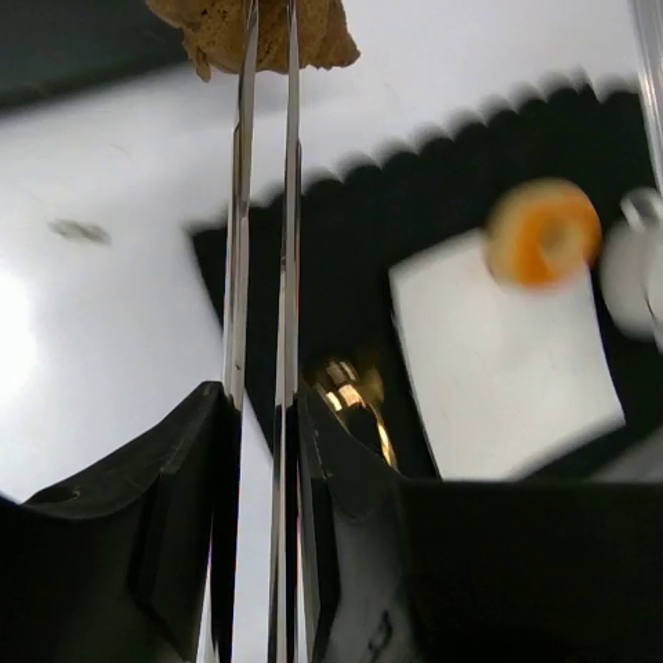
Does the orange bagel located at <544, 227> stretch wider than 39 millimetres? (yes/no) Answer: Yes.
What's the z-distance of the brown croissant located at <213, 24> from the camera? No need to be exact. Say it as you would aloud. Answer: Two hundred nine millimetres.
Which is farther out, the white cup located at <658, 275> or the orange bagel located at <544, 227>? Answer: The white cup.
